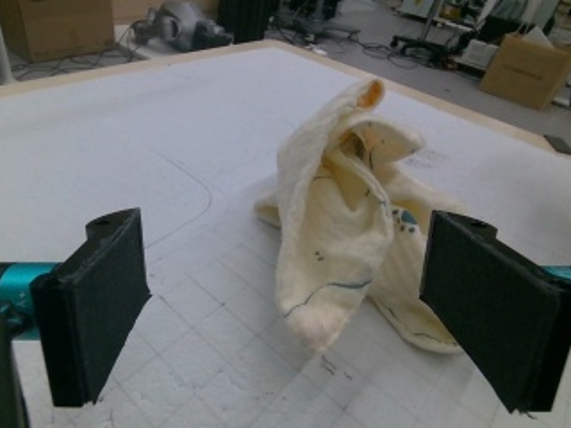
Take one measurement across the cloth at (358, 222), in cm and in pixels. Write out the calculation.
Actual span ≈ 11.0 cm
Opposite edges: (357, 308), (360, 83)
Span in pixels = √((360 − 357)² + (308 − 83)²) = 225 px
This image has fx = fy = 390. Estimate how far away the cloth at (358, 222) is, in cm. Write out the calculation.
Depth = focal length × actual span ÷ span in pixels = 390 × 11.0 ÷ 225 = 19.1 cm
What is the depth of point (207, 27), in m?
2.372
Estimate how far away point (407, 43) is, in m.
3.277
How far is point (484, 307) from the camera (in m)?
0.078
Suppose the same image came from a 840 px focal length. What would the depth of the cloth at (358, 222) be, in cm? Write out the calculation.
Depth = focal length × actual span ÷ span in pixels = 840 × 11.0 ÷ 225 = 41.1 cm
